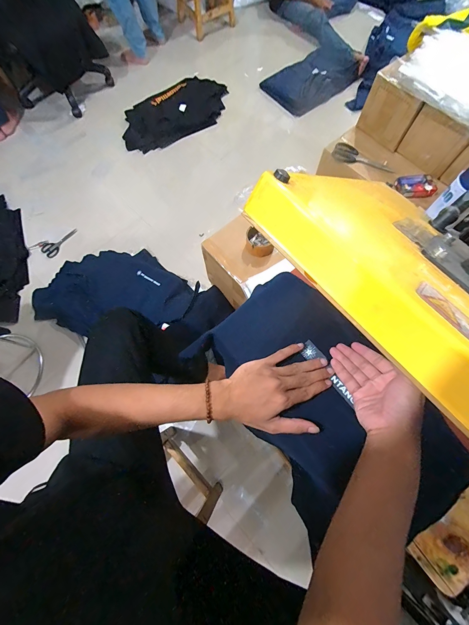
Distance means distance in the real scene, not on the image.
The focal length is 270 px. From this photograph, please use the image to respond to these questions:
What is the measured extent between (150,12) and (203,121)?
0.710m

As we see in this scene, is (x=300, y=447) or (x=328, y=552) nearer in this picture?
(x=328, y=552)

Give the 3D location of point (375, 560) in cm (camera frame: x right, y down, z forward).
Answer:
(14.3, 25.3, 27.6)

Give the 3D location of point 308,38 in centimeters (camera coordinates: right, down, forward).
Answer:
(46.3, -171.3, 169.1)

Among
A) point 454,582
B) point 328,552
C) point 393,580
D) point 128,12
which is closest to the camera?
point 393,580

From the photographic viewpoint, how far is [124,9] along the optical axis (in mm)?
1601

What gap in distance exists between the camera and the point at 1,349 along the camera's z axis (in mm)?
1206

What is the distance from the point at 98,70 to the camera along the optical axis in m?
1.712

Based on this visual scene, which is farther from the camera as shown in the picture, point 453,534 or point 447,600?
point 447,600

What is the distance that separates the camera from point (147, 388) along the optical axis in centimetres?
40.9

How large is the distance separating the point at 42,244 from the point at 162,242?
30.95 inches

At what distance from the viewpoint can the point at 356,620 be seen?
255mm

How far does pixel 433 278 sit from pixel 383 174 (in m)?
0.847

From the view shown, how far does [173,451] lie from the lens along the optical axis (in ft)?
3.113

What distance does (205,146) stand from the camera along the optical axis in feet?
5.652

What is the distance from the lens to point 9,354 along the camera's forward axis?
3.996ft

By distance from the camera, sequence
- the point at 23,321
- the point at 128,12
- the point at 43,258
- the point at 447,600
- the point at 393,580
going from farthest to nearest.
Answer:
the point at 128,12 > the point at 43,258 > the point at 23,321 > the point at 447,600 > the point at 393,580

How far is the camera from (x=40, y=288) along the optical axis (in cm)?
137.5

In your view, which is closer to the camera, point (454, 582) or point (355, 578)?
point (355, 578)

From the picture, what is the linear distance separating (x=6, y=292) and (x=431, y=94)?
1.834 metres

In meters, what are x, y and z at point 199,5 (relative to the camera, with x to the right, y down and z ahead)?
(-0.217, -1.900, 1.671)

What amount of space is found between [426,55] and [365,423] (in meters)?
0.897

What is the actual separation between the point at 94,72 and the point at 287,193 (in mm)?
2302
